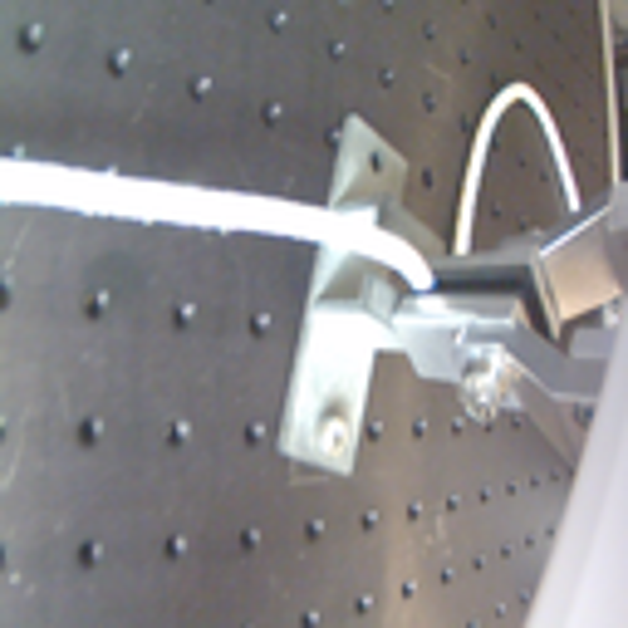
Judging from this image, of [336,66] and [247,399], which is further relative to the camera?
[336,66]

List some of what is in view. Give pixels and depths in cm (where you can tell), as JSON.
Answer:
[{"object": "cable", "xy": [149, 198]}, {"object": "bracket", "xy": [340, 306], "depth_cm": 15.5}]

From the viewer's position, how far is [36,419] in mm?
115

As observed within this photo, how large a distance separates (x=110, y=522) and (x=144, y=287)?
48mm

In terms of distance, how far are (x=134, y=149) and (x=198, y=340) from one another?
44mm

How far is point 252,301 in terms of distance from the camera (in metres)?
0.153

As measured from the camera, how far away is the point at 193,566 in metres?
0.140

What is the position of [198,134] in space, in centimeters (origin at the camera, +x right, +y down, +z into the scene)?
(-3.2, -3.8, 14.2)

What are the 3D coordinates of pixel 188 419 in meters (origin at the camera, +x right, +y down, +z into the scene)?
(-0.034, 0.022, 0.140)

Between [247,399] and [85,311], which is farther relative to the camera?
[247,399]

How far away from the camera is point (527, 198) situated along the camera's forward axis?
0.821 ft

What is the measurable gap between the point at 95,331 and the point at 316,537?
0.089 metres

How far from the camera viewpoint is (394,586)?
190 millimetres

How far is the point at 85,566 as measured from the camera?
122 millimetres

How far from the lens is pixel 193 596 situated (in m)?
0.140

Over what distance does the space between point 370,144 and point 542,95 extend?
5.82 inches

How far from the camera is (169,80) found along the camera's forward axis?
0.136m

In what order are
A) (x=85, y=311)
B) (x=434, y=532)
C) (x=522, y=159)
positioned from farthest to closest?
(x=522, y=159) → (x=434, y=532) → (x=85, y=311)
